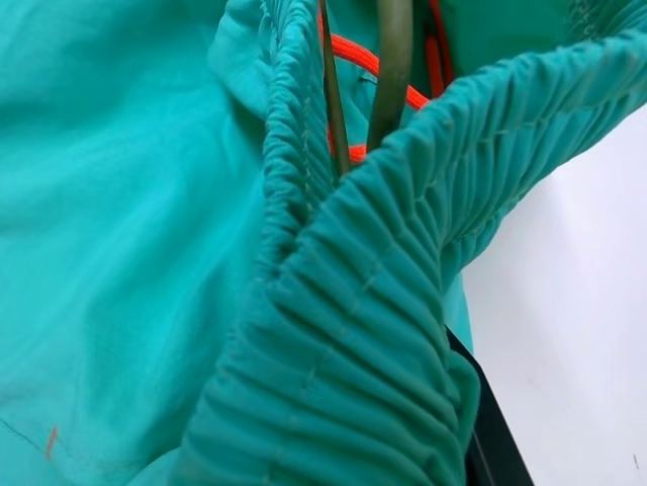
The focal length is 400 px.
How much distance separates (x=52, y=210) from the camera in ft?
0.369

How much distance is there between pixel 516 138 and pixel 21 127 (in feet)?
0.438

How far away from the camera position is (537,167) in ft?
0.226

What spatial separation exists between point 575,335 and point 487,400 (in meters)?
0.134

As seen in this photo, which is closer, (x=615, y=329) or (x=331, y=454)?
(x=331, y=454)

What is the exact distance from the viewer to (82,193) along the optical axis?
0.114m

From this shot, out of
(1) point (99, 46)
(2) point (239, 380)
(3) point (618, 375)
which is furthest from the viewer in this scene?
(3) point (618, 375)

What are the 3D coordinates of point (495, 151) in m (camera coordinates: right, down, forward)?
(0.029, -0.015, 0.065)

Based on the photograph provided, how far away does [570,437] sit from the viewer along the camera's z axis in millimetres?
166

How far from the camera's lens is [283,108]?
7.6cm

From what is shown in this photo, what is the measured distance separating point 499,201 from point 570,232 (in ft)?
0.450

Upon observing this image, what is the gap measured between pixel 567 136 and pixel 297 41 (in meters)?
0.055

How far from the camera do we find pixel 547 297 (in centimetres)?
17.4

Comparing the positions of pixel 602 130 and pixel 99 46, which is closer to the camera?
pixel 602 130

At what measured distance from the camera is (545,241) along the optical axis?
178 mm

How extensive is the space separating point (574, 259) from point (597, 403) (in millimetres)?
62

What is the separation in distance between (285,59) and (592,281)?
0.173 metres

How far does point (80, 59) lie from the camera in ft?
0.405

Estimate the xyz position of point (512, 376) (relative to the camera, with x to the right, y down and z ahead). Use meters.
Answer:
(0.079, 0.055, 0.164)

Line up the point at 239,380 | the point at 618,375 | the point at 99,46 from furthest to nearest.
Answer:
the point at 618,375, the point at 99,46, the point at 239,380

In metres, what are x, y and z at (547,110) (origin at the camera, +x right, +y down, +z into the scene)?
(0.035, -0.021, 0.062)

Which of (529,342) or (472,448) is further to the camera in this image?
(529,342)

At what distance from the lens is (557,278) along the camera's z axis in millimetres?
176
